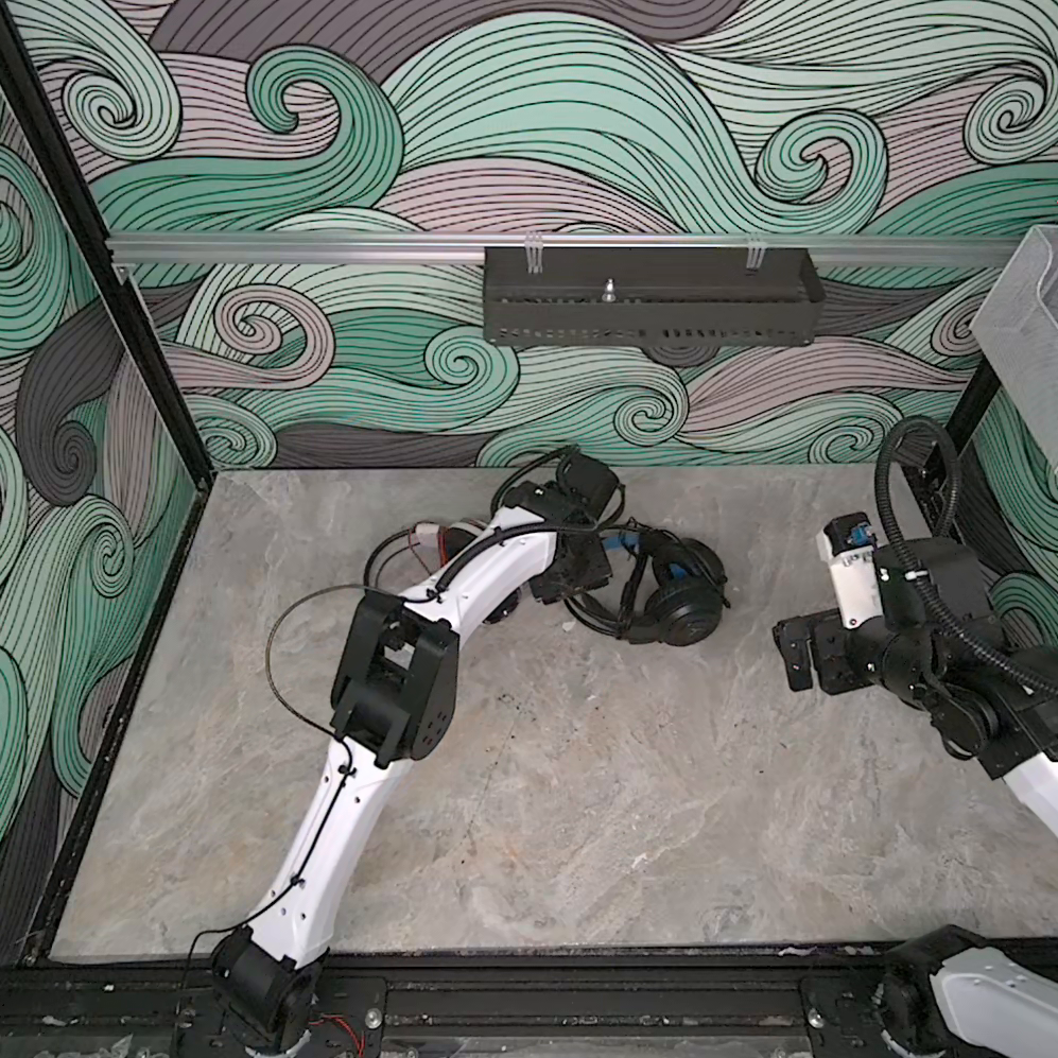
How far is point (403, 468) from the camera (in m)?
1.25
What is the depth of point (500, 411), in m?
1.20
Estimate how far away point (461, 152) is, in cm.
91.6
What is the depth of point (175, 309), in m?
1.06
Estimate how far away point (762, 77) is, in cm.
84.7
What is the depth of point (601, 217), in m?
0.97
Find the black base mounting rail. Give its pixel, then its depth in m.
(577, 1025), 0.761 m
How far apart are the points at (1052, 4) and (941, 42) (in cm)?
10.4
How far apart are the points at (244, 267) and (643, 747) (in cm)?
80.7
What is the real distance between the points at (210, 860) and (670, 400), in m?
0.88
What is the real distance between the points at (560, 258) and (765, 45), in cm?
31.4
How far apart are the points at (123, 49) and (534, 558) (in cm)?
69.9
